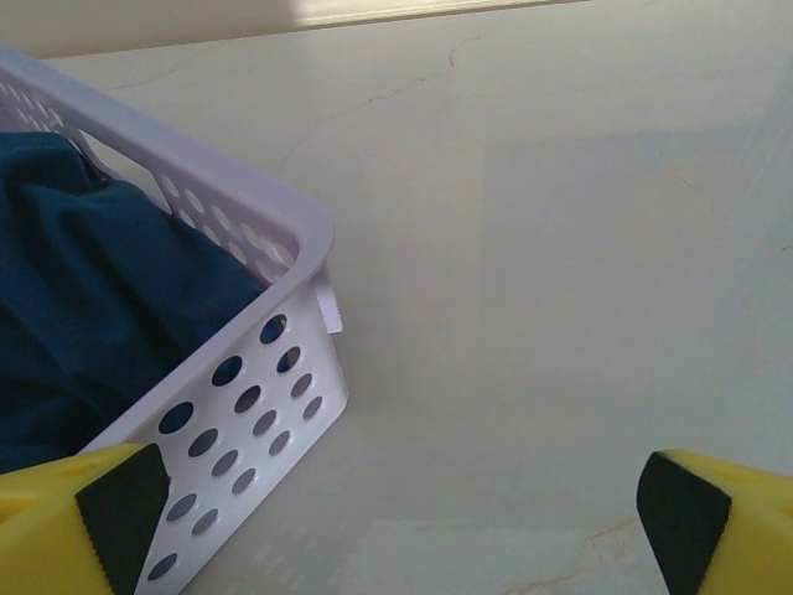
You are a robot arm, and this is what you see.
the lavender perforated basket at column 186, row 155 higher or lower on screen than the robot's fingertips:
higher
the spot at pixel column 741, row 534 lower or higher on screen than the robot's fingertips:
lower
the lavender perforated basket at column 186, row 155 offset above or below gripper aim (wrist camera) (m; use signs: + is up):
0.045
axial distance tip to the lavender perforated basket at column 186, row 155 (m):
0.079
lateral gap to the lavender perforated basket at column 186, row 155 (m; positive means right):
-0.064
